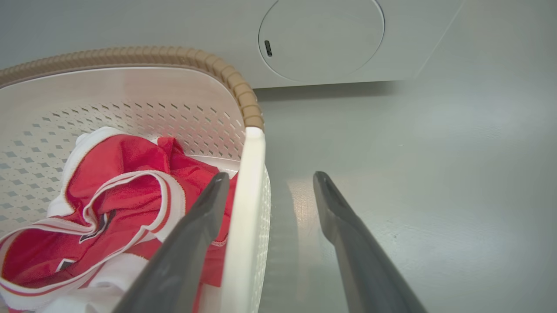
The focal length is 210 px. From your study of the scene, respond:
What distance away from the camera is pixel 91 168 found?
0.17 metres

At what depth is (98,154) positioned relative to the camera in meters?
0.17
